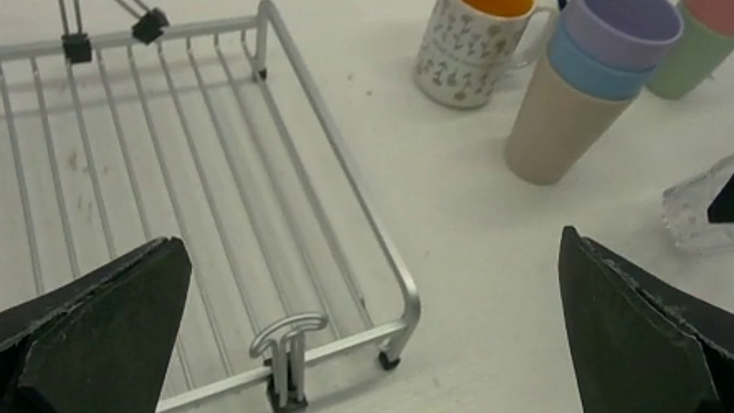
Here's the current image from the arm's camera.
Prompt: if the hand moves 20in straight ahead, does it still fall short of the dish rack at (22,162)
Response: No

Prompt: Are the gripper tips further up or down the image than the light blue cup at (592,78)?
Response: Down

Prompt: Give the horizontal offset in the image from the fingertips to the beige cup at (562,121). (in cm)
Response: Right 14.2cm

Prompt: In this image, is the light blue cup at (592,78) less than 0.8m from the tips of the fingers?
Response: Yes

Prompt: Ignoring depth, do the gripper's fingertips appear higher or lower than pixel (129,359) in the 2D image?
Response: Higher

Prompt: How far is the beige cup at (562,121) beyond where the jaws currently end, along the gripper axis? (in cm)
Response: 30.0cm

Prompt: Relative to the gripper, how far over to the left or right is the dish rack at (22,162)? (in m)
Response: Left 0.283m

